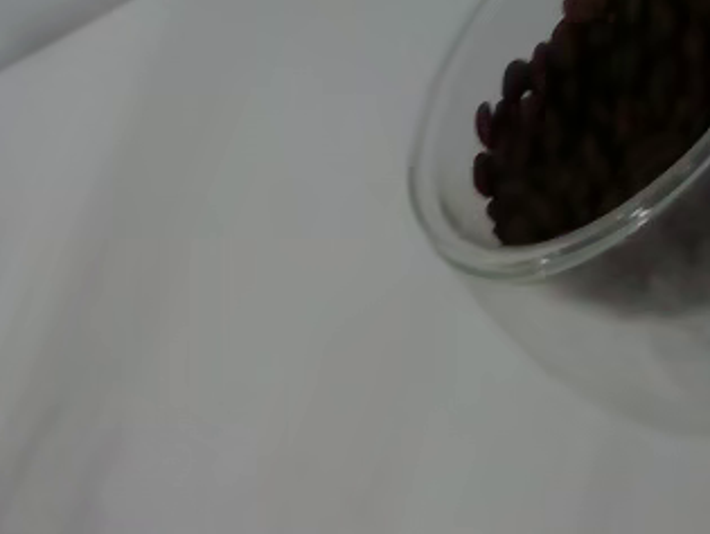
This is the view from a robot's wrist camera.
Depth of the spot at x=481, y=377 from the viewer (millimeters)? 330 millimeters
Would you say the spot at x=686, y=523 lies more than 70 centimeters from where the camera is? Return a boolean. false
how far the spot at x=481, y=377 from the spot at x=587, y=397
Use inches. 1.4 inches
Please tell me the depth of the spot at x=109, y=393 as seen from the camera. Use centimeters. 47.1 centimeters
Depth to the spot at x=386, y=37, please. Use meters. 0.441 meters
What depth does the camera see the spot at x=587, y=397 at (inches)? 11.9 inches
